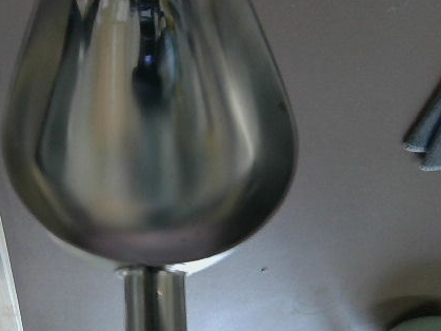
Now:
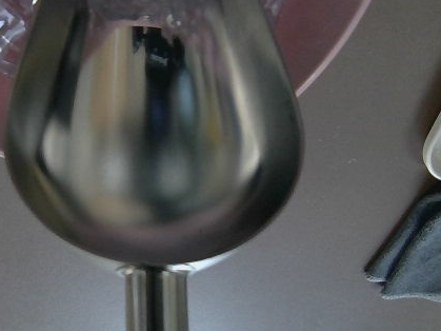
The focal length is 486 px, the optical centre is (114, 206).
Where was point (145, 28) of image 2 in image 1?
out of view
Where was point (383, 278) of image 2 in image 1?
[423, 148]
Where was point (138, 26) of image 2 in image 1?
out of view
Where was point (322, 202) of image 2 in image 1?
[360, 60]
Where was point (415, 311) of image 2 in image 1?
out of view
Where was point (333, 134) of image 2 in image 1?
out of view
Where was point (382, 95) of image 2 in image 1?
out of view
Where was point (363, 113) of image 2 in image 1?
out of view
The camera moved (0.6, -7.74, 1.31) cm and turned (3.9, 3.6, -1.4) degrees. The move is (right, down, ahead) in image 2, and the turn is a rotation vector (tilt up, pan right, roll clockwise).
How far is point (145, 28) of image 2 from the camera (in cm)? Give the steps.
Match in image 1: out of view, so can't triangulate
Depth ≈ 13.5 cm
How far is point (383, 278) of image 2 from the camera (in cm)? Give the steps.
Match in image 1: (423, 148)
Lens distortion: small
Corrected for the turn = (423, 148) rotated by (-3.9, -3.6, 1.4) degrees = (381, 190)
Parallax in y = 190 - 278 = -88 px
Pixels from centre = 190 - 206 = -16 px
Depth = (focal length * move down - pixels from centre * move ahead) / parallax = (486 * (-7.74) - (-16) * 1.31) / (-88) = (-3761.64 - (-20.96)) / (-88) = -3740.68 / (-88) = 42.5 cm
